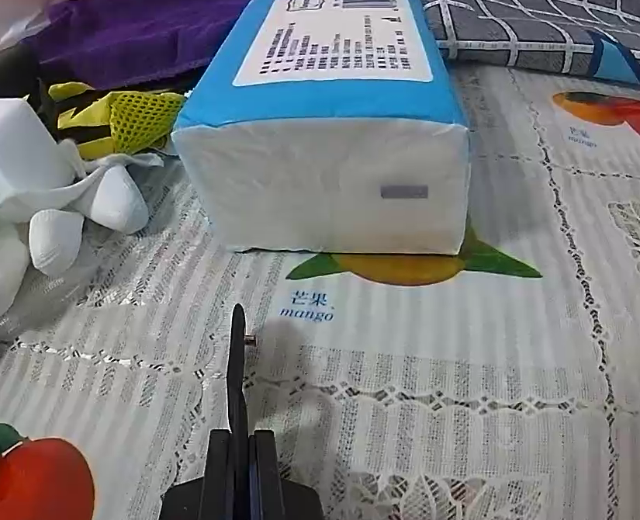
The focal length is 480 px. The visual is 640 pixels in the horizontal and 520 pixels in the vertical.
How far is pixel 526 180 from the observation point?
0.194 meters

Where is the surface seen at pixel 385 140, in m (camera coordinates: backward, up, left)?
(-0.134, 0.034, -0.020)

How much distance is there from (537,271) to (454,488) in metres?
0.084

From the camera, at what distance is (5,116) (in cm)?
16.1

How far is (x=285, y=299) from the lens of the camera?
158 mm

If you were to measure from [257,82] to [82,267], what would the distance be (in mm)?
98

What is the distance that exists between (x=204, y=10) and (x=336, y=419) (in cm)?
41.6

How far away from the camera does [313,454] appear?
121mm

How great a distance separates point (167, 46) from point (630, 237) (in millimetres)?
271

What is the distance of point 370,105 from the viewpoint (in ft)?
0.433

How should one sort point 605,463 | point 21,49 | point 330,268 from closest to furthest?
point 605,463 < point 330,268 < point 21,49

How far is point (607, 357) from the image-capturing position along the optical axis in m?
0.132

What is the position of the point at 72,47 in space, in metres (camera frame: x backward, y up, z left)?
(-0.398, 0.221, 0.234)

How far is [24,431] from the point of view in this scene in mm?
129

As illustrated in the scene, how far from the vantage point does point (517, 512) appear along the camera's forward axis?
0.342 feet

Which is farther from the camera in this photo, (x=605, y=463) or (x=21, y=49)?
(x=21, y=49)

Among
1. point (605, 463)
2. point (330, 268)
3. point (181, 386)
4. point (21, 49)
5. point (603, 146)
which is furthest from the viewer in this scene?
point (21, 49)

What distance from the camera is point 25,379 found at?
144 mm

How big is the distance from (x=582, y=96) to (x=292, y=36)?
0.183 metres

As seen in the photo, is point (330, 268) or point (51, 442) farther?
point (330, 268)

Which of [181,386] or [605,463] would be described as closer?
[605,463]

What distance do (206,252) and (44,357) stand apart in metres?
0.073

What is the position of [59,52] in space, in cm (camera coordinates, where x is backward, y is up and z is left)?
(-38.7, 21.4, 24.2)
